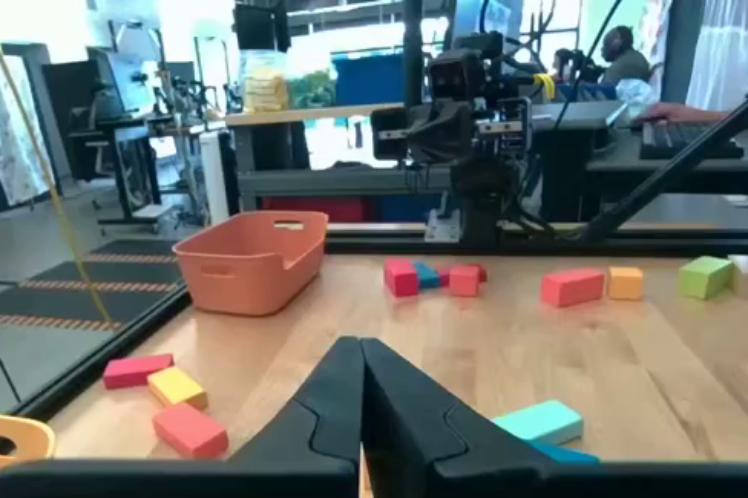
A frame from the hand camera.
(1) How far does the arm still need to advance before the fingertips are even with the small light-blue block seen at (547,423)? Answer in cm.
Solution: It's 19.2 centimetres.
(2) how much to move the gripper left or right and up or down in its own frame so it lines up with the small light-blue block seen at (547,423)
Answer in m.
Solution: Move 0.151 metres to the right and 0.155 metres down.
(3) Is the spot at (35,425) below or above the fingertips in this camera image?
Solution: The spot at (35,425) appears below the fingertips in the camera image.
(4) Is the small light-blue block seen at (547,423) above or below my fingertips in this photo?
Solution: In the photo, the small light-blue block seen at (547,423) is below the fingertips.
